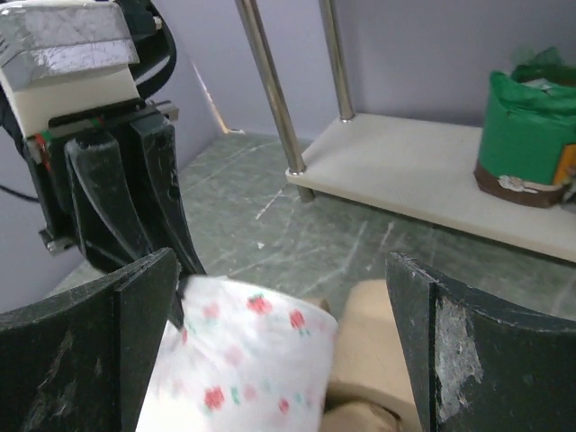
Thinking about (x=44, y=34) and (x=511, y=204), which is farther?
(x=511, y=204)

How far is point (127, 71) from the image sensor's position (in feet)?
0.600

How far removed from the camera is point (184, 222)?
21.7cm

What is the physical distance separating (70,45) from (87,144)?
0.049m

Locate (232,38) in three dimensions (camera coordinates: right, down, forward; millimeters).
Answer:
(-122, -345, 693)

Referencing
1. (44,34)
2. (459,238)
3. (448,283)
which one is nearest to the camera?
(448,283)

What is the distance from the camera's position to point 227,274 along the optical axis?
0.549m

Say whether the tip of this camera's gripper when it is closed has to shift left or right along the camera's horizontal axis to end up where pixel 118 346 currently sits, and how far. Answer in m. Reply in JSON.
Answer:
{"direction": "left", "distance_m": 0.047}

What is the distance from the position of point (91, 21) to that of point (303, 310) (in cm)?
16.7

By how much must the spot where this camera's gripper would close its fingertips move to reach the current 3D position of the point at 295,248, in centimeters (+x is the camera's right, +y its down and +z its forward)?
(0.4, 3.8, 40.1)

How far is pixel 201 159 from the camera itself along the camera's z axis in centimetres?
82.1

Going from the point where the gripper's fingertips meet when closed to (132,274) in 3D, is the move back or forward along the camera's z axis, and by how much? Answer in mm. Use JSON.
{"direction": "back", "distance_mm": 39}

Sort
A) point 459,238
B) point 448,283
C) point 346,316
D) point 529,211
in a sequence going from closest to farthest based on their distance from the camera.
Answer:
point 448,283 → point 346,316 → point 529,211 → point 459,238

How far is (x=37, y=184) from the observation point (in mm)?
188

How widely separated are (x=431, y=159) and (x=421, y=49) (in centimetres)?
17.0

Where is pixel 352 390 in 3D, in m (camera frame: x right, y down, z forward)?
(0.049, 0.150, 0.298)

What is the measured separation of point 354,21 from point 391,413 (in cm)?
53.5

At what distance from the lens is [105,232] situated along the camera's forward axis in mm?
209

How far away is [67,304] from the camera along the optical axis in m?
0.086

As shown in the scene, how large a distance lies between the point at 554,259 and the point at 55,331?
0.513 meters

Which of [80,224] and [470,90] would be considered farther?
[470,90]

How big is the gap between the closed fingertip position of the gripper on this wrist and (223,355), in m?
0.073

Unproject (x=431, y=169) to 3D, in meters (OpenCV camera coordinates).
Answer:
(0.195, -0.063, 0.504)

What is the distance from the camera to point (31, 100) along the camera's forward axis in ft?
0.503

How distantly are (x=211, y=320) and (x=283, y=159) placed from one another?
1.853 feet

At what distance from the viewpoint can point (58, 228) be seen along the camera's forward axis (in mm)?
212

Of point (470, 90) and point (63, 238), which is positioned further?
point (470, 90)
